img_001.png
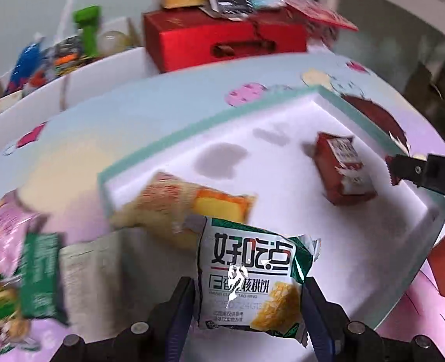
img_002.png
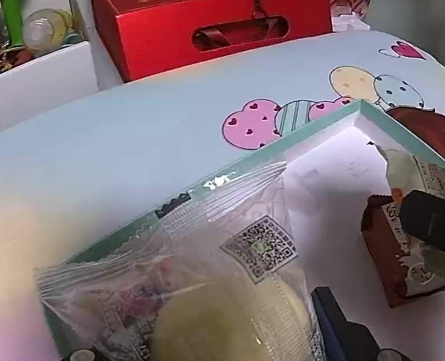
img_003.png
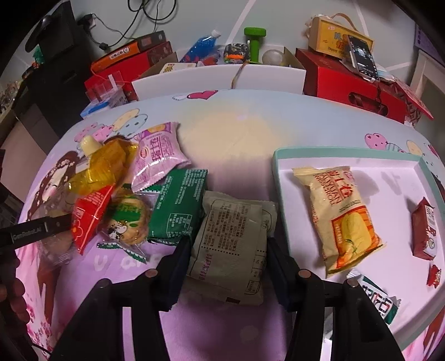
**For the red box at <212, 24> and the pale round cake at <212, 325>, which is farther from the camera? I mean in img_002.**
The red box.

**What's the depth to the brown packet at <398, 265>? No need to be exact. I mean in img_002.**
~177 millimetres.

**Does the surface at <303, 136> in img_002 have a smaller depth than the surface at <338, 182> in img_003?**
No.

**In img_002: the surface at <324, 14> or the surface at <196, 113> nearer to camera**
The surface at <196, 113>.

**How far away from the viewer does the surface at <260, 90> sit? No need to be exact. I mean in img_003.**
~277 millimetres.

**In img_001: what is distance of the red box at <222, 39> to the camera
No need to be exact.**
~417 millimetres.

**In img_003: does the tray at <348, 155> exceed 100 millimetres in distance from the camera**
Yes.

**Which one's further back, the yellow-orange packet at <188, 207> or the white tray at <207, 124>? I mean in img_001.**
The white tray.

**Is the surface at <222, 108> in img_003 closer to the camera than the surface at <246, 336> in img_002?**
No.

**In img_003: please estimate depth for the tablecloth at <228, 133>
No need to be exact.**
~212 millimetres.

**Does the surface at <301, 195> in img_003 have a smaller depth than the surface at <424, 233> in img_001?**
Yes.

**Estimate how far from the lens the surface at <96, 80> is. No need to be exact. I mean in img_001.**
~335 millimetres.

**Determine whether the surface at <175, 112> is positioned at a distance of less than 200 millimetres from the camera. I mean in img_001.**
No.

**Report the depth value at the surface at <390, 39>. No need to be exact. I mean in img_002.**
~416 millimetres.

